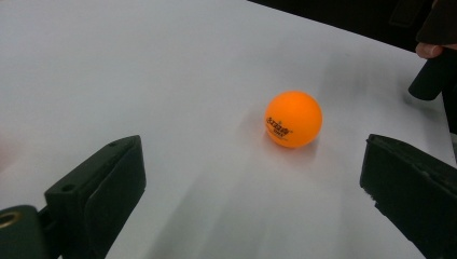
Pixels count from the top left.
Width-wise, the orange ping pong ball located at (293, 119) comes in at 0.038 m.
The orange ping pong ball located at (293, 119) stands 0.040 m high.
